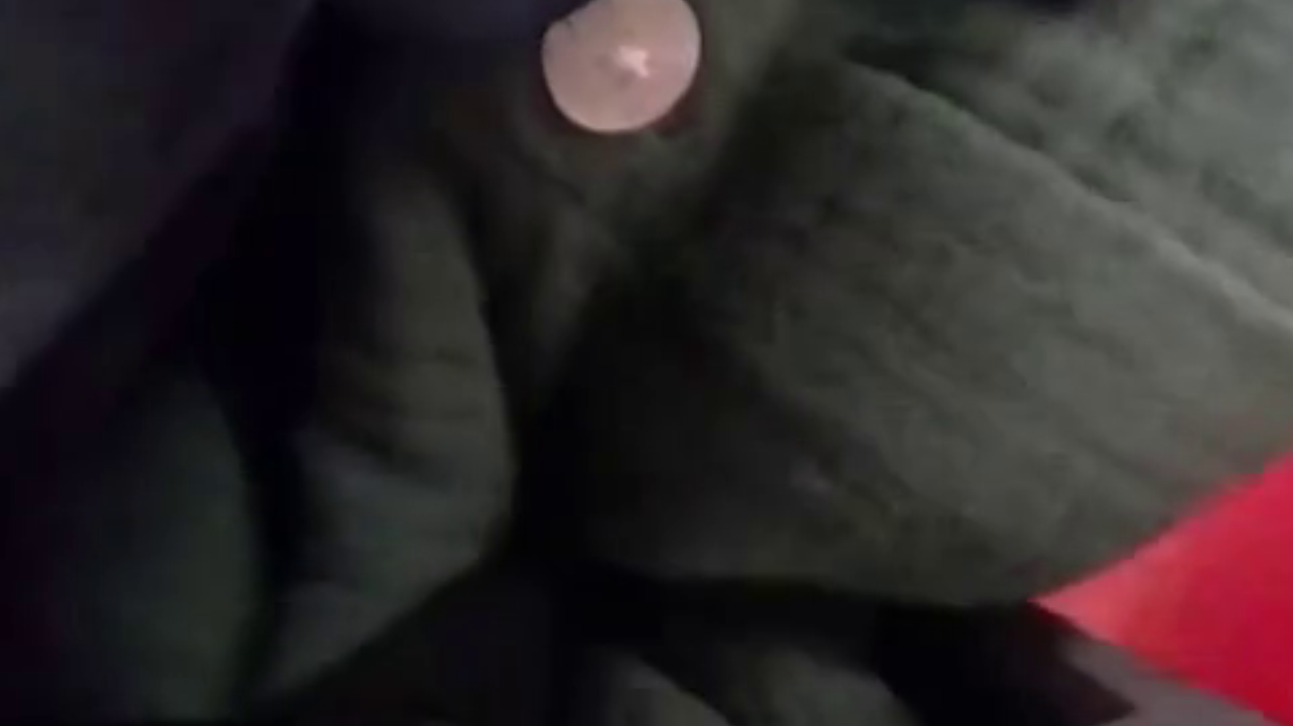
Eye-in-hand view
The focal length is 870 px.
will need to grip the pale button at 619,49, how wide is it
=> 1.5 centimetres
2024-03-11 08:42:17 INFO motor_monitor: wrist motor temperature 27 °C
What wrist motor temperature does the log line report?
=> The log line reports a wrist motor temperature of 27 °C.
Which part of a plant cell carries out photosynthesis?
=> The chloroplast
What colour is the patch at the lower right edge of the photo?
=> It is bright red.
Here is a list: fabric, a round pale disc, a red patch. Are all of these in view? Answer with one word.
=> Yes
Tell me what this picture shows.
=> It is a dim, blurry close-up of dark, folded greenish-grey fabric, with a small shiny round object at the top and a bright area in one corner.
